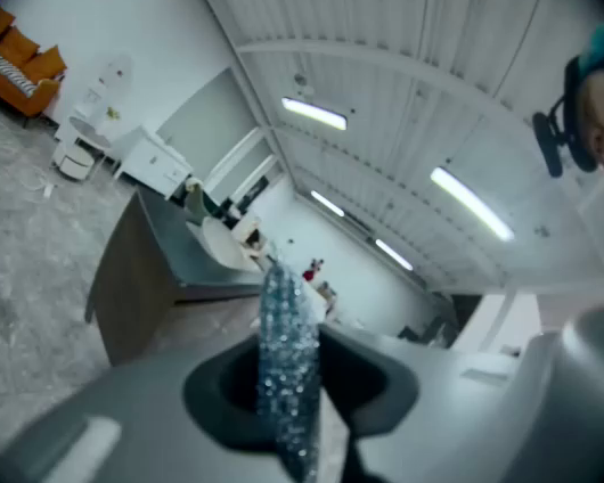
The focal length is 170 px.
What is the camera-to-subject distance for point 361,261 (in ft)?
17.255

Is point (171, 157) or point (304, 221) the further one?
point (304, 221)

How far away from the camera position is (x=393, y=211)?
3.357m

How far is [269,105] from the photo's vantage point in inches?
117.66

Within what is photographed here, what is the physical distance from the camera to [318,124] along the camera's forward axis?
2755 mm

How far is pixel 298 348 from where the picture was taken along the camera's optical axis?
2.68 inches

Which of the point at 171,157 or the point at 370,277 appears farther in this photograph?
the point at 370,277

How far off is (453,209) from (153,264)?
3188mm

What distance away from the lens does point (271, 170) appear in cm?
475.4

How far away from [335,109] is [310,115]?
0.400m

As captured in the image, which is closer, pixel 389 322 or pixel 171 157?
pixel 171 157

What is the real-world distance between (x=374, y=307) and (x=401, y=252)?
6.171 feet

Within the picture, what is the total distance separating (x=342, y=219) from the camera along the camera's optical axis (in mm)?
5335

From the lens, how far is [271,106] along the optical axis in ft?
9.994

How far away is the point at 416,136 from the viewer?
1.646m

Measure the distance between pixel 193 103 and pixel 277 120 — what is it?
186.1 centimetres

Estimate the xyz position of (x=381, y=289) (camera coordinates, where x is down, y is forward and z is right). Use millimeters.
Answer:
(1509, 4987, 2464)

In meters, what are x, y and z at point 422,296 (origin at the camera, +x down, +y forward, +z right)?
(1.773, 4.741, 3.847)

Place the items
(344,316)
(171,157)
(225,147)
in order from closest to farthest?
(171,157) < (225,147) < (344,316)

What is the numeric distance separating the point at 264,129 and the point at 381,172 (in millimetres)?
2772

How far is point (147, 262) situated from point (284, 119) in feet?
13.123

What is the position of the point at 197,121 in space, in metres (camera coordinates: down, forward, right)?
(-2.152, 2.383, -1.848)

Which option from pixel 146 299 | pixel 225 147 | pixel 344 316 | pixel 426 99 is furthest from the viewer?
pixel 344 316
